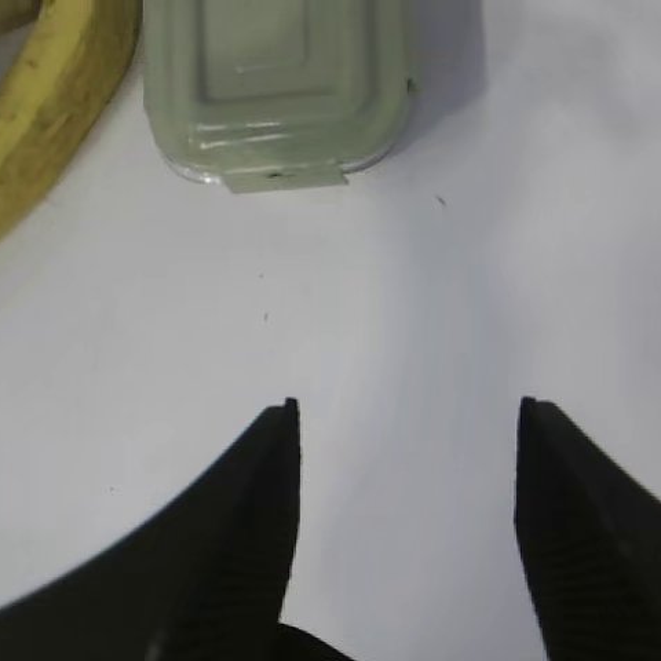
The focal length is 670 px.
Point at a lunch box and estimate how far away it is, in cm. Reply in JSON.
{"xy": [278, 83], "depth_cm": 25.2}
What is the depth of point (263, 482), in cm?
9.2
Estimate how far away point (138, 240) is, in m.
0.32
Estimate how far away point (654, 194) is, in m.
0.29
